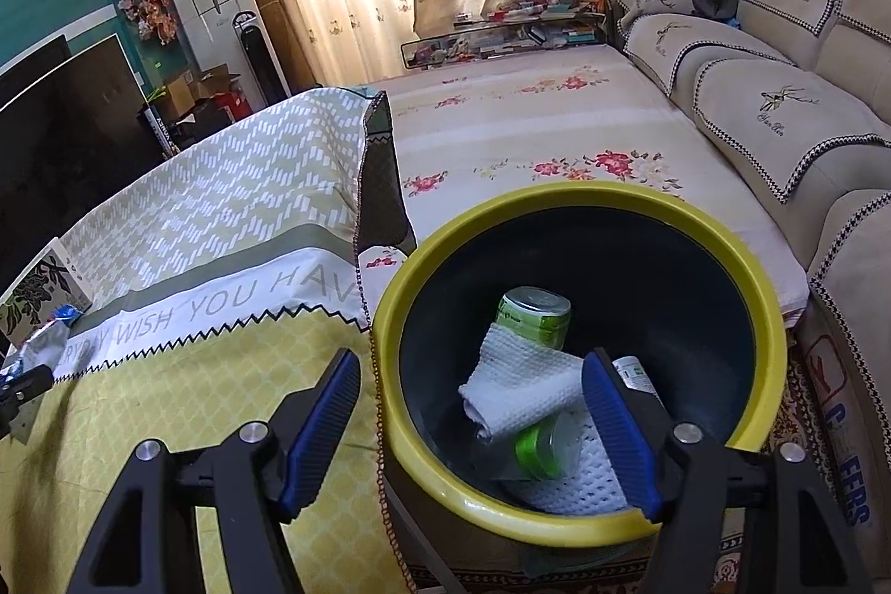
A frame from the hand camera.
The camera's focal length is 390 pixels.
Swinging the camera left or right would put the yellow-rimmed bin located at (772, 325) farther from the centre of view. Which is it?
left
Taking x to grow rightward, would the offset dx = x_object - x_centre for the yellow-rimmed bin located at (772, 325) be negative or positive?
positive
